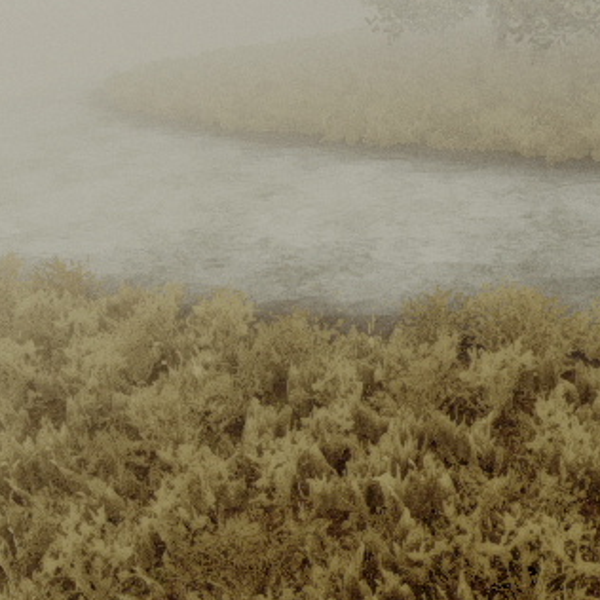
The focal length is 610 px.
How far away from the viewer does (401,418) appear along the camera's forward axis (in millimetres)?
4659

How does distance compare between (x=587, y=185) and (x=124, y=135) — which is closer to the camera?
(x=587, y=185)

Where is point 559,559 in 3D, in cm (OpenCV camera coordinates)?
(140, 138, 337)

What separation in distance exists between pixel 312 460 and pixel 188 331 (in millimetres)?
2211

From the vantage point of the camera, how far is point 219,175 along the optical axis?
12331 millimetres

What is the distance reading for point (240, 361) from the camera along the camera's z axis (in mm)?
5436

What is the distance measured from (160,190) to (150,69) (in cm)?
1654

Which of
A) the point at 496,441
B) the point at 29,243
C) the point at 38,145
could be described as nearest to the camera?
the point at 496,441

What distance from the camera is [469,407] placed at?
195 inches

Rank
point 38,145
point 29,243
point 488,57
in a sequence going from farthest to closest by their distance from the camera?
point 488,57
point 38,145
point 29,243

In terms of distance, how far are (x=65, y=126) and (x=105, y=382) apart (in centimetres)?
1483

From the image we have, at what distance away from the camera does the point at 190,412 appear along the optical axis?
4.83 metres

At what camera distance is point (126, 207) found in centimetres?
1102

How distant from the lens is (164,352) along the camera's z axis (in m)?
6.02

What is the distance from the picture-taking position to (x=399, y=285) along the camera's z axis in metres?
7.39

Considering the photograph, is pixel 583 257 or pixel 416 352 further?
pixel 583 257

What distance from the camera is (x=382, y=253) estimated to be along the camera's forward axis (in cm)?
830

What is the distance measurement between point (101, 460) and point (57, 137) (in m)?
14.1

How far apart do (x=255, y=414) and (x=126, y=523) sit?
1182 mm

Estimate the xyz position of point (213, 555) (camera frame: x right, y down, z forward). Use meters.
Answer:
(-0.48, 1.41, 3.56)

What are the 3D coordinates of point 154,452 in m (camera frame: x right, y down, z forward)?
(-1.15, 1.19, 5.01)

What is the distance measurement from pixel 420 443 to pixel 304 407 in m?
1.02

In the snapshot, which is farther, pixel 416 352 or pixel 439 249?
pixel 439 249
